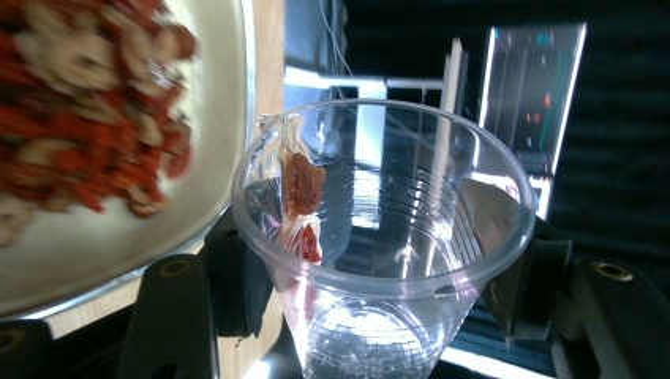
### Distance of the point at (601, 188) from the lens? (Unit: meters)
1.635 meters

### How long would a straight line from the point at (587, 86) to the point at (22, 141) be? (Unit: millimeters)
1967 millimeters

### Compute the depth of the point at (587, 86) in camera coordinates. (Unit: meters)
1.554 meters

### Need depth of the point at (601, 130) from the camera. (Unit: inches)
61.8 inches

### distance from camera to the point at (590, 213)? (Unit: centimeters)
168.7 centimeters

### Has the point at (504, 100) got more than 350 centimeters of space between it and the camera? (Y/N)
N

